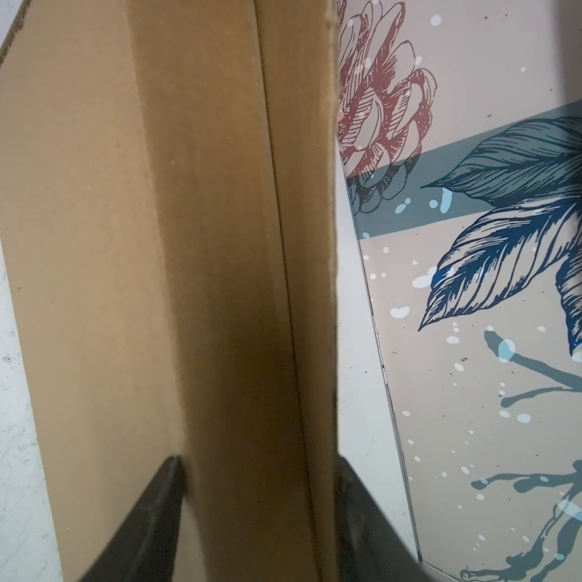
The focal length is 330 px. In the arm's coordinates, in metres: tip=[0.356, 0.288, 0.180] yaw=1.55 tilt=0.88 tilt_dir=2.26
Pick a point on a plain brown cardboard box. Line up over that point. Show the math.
Plain brown cardboard box: pixel (155, 110)
Spot straight below the gripper: (247, 470)
Error right in the image ≈ -0.027 m
Error up in the image ≈ 0.094 m
Image right, in the arm's axes = (cos(yaw), sin(yaw)) = (cos(1.55), sin(1.55)) = (0.021, 1.000)
Image up, in the arm's axes = (-sin(yaw), cos(yaw)) = (-1.000, 0.021)
Move = error right × image right + error up × image up = -0.027 × (0.021, 1.000) + 0.094 × (-1.000, 0.021) = (-0.095, -0.025) m
Target = tip + move = (0.356, 0.288) + (-0.095, -0.025) = (0.261, 0.263) m
Length of the move = √((-0.095)² + (-0.025)²) = 0.098 m
Lined up already (within 0.02 m)? 0.098 ≥ 0.02, so no
